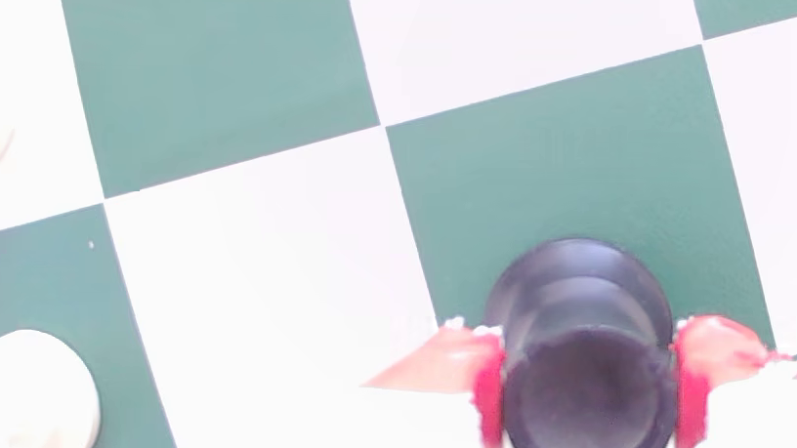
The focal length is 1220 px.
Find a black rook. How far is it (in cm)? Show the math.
Pixel: (578, 367)
Edges: (501, 377), (674, 349)
Span in pixels = sqrt((674 - 501)^2 + (377 - 349)^2) = 175 px
Physical span: about 1.6 cm
Depth = focal length * physical span / span in pixels = 1220 * 1.6 / 175 = 11.2 cm
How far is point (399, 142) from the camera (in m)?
0.14
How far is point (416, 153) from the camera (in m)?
0.14
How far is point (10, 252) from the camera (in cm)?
14.2
